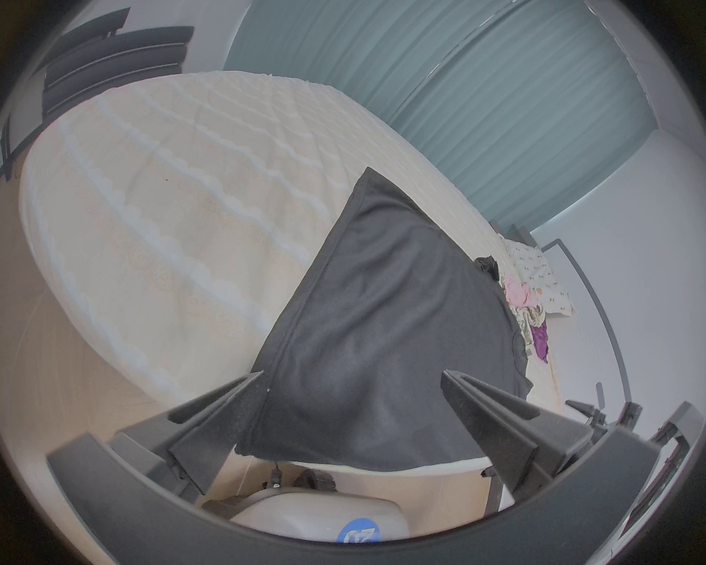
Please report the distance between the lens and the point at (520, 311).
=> roughly 53.0 cm
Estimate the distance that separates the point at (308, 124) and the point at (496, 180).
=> roughly 169.6 cm
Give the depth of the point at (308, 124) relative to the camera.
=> roughly 33.6 cm
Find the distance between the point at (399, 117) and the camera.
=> roughly 113.8 cm
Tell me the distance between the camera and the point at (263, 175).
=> roughly 19.7 cm
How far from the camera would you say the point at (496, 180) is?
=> roughly 125.6 cm
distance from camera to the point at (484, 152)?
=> roughly 113.2 cm
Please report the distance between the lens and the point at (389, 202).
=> roughly 32.5 cm
